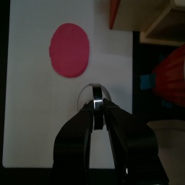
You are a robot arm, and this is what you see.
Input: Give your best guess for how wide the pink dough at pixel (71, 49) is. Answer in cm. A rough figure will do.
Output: 8 cm
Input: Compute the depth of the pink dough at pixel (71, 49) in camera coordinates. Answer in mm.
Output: 240 mm
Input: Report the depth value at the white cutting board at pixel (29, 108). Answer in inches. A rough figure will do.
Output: 9 in
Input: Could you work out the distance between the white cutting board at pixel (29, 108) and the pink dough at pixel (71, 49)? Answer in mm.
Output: 129 mm
